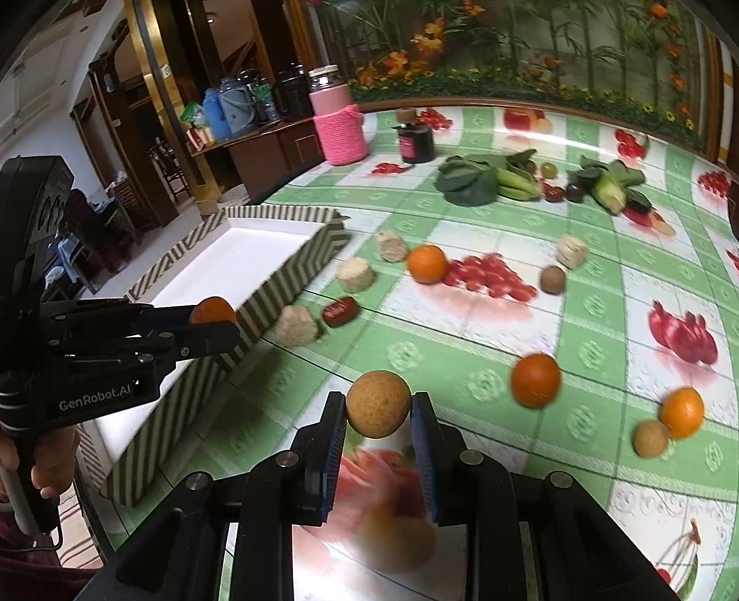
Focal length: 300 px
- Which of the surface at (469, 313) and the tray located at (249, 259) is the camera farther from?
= tray located at (249, 259)
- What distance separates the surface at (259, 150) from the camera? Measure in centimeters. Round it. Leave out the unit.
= 139
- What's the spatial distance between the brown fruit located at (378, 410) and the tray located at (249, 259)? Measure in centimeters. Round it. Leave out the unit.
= 28
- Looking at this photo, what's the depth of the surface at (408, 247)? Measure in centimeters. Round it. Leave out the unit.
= 28
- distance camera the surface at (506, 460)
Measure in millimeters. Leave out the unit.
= 135
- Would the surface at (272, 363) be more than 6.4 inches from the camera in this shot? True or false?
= true
